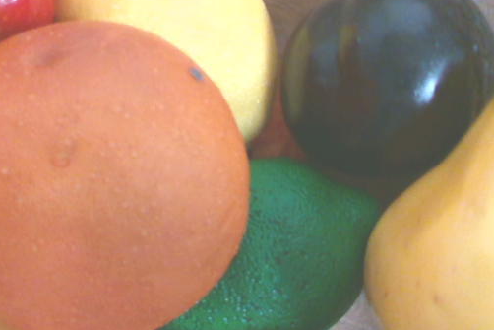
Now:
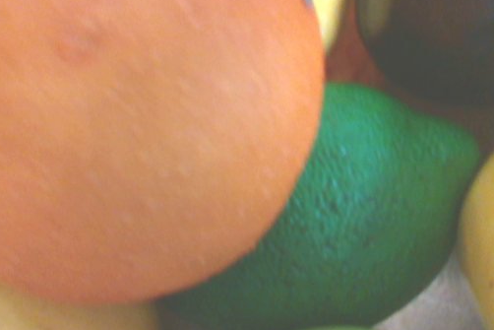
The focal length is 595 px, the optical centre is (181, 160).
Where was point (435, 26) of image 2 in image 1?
[334, 121]
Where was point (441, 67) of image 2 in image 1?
[341, 150]
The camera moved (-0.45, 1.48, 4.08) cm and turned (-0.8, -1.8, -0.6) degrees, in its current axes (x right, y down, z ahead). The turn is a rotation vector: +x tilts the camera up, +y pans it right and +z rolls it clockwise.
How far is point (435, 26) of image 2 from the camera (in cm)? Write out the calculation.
Match in image 1: (334, 121)
Lens distortion: small
Without the rotation = (334, 121) rotated by (0.8, 1.8, 0.6) degrees = (355, 114)
Disparity in y = 114 - 26 = 88 px
Pixels from centre = 114 - 160 = -46 px
Depth = (focal length × move down - pixels from centre × move ahead) / disparity = (595 × 1.48 - (-46) × 4.08) / 88 = (880.6 - (-187.68)) / 88 = 1068.28 / 88 = 12.1 cm
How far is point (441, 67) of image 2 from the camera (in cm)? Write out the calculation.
Match in image 1: (341, 150)
Lens distortion: small
Without the rotation = (341, 150) rotated by (0.8, 1.8, 0.6) degrees = (361, 143)
Disparity in x = 361 - 441 = -80 px
Pixels from centre = 361 - 181 = 180 px
Depth = (focal length × move right - pixels from centre × move ahead) / disparity = (595 × (-0.45) - 180 × 4.08) / (-80) = (-267.75 - 734.4) / (-80) = -1002.15 / (-80) = 12.5 cm
